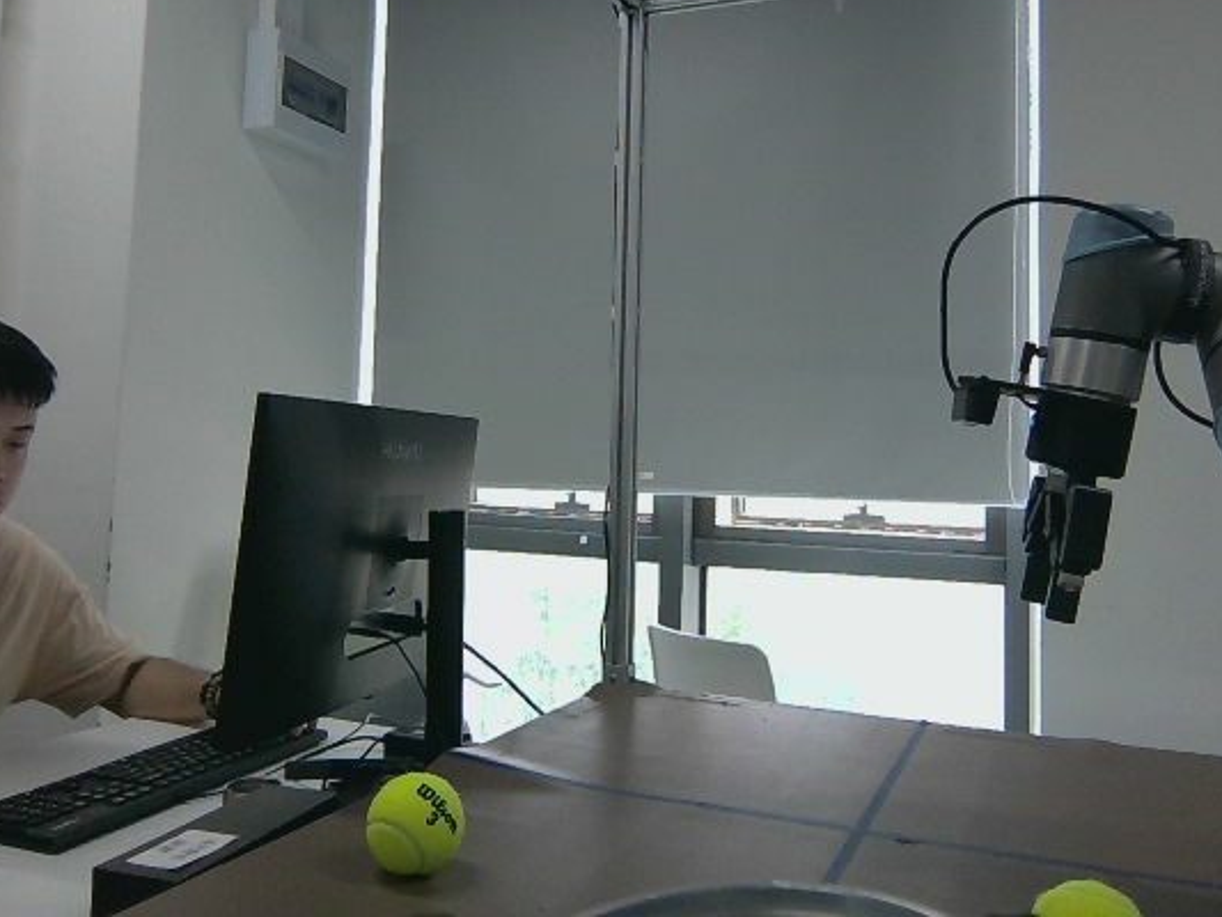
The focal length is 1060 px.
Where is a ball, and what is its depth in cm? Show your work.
Pixel: (418, 814)
Edge pixels: (367, 824), (464, 824)
Size in the image = 464 - 367 = 97 px
Real size ~ 6.7 cm
Depth = focal length * real size / size in the image = 1060 * 6.7 / 97 = 73.2 cm
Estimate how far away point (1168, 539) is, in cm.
219.1
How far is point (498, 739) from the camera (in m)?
1.09
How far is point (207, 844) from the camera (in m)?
0.88
